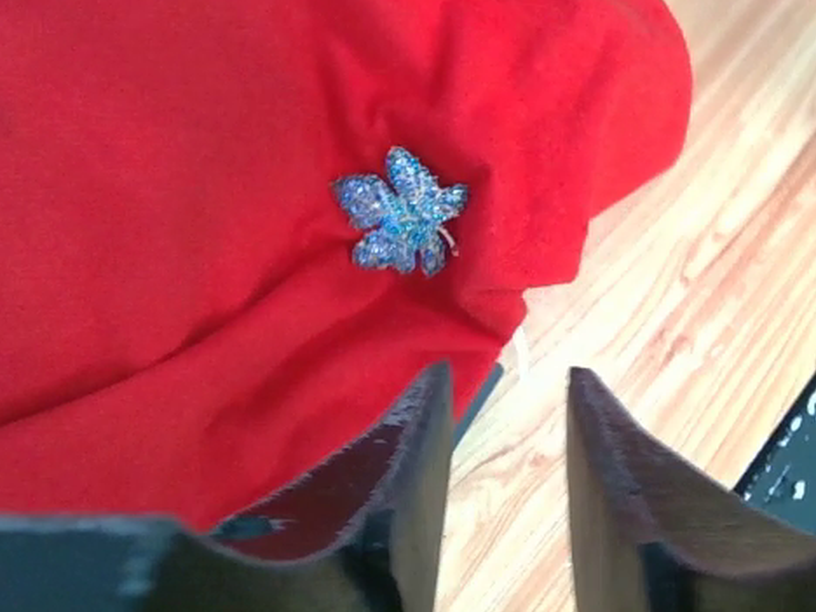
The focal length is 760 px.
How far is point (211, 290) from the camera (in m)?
0.222
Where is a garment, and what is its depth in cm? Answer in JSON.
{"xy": [98, 53], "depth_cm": 21.9}
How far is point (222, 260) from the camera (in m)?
0.225
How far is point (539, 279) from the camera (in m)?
0.251
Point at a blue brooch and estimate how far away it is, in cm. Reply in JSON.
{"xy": [401, 213], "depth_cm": 24.9}
